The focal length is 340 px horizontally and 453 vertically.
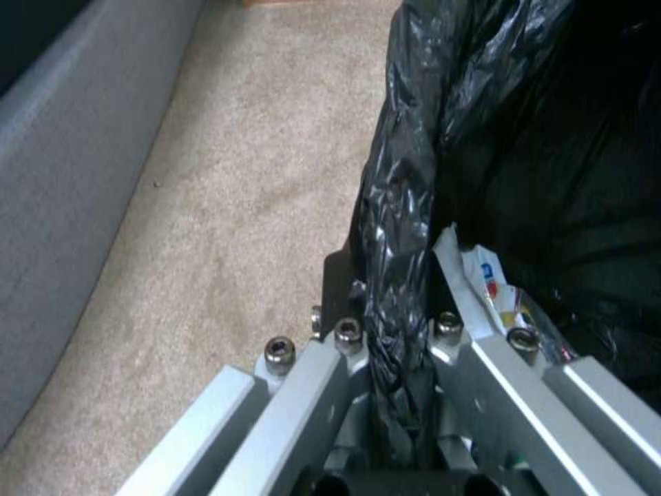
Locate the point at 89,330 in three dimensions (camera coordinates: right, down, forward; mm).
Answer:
(-318, 77, 439)

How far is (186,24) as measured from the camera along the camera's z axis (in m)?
0.714

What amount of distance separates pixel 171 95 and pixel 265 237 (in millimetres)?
360

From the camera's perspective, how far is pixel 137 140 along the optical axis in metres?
0.545

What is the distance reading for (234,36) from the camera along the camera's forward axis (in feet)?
2.400

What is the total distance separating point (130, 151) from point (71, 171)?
0.118m

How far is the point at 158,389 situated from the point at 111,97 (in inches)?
12.72

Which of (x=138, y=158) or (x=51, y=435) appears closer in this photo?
(x=51, y=435)

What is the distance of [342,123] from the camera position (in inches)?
22.07

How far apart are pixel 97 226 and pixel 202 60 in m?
0.369

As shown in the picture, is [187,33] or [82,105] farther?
[187,33]

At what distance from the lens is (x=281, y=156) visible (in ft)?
1.786

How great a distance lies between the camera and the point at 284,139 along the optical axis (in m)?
0.561

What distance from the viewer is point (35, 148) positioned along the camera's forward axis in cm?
37.3

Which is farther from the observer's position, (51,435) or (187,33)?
(187,33)

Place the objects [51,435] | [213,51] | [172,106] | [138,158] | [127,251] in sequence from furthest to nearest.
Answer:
1. [213,51]
2. [172,106]
3. [138,158]
4. [127,251]
5. [51,435]

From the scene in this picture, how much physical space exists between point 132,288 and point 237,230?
15.4 cm

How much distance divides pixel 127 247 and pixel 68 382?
0.506 feet

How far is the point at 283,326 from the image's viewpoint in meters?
0.409

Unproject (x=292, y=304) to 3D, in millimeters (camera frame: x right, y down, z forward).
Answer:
(-47, 48, 420)

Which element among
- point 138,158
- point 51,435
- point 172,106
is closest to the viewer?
point 51,435

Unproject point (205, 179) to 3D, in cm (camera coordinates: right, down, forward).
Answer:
(-20.1, -8.9, 54.1)

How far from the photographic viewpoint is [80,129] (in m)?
0.428
